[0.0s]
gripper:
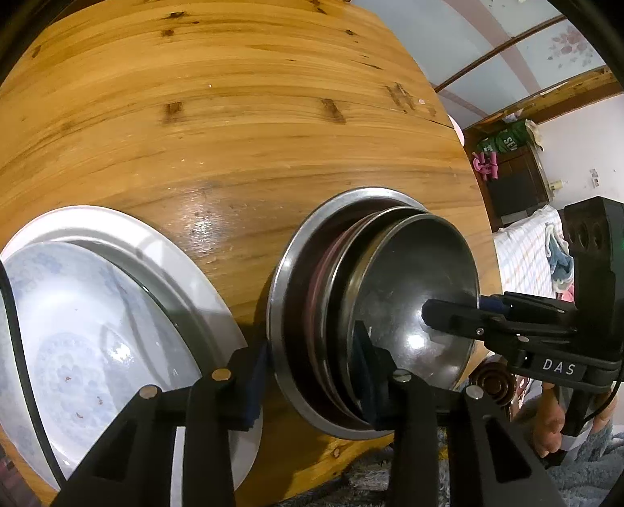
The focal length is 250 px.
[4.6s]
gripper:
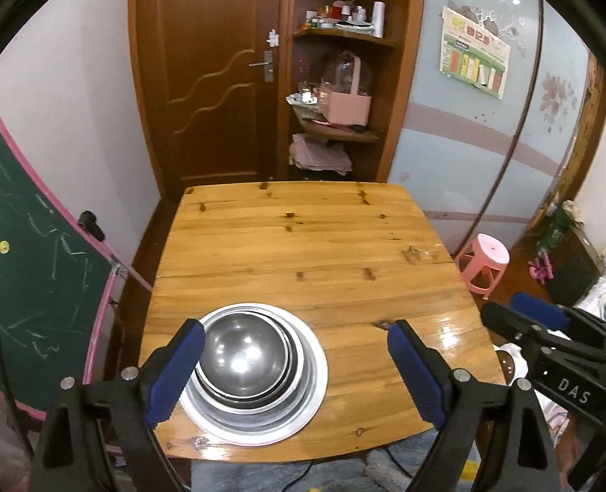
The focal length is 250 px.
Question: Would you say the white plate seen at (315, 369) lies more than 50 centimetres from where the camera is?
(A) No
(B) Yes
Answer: A

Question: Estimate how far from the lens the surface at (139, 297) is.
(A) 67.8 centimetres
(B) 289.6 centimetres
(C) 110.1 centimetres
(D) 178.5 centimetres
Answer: C

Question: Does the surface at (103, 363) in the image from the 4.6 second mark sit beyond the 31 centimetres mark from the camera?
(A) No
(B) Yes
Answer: B

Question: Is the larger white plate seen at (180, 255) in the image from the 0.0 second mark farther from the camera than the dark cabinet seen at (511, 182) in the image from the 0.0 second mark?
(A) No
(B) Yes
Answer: A

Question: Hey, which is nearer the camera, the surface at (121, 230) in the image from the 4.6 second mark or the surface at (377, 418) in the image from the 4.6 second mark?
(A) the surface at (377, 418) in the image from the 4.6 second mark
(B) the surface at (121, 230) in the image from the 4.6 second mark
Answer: A

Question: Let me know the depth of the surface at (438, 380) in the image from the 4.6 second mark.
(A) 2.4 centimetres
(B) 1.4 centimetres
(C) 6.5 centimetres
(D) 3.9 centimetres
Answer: C

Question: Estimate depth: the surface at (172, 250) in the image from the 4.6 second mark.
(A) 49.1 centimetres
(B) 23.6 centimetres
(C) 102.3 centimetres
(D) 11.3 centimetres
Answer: A

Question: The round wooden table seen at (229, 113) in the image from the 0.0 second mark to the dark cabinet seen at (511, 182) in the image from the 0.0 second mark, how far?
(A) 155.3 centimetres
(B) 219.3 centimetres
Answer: B

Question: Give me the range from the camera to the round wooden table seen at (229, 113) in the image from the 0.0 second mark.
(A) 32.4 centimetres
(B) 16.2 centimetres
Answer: B

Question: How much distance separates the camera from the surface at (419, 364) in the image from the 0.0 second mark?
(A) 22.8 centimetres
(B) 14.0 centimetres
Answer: B

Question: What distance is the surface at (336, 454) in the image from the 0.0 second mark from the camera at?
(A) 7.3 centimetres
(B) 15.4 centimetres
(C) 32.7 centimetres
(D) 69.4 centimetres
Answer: B

